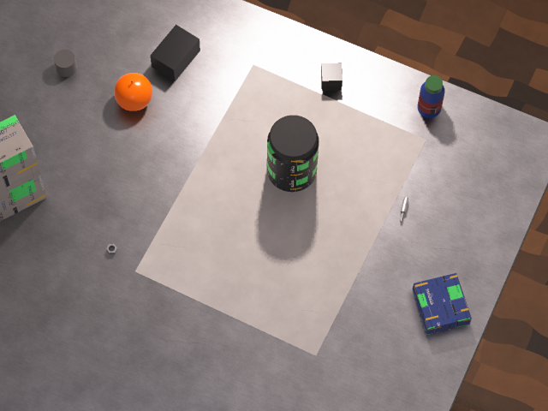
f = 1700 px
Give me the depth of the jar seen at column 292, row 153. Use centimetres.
Relative to the camera, the jar seen at column 292, row 153 sits at a depth of 281cm.
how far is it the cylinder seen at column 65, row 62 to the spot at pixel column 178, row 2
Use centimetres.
The actual distance between the cylinder seen at column 65, row 62 and the spot at pixel column 178, row 2 is close to 25cm.
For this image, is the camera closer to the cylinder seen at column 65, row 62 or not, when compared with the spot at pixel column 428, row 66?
Yes.
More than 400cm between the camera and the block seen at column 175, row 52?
No.
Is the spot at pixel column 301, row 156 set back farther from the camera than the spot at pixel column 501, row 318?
No.
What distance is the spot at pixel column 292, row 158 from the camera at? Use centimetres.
The camera sees the spot at pixel column 292, row 158 at a depth of 282cm.
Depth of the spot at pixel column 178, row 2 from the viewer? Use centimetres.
Seen from the camera, the spot at pixel column 178, row 2 lies at a depth of 309cm.
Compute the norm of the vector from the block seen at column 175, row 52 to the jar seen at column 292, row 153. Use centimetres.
Measured point to point, the block seen at column 175, row 52 and the jar seen at column 292, row 153 are 33cm apart.
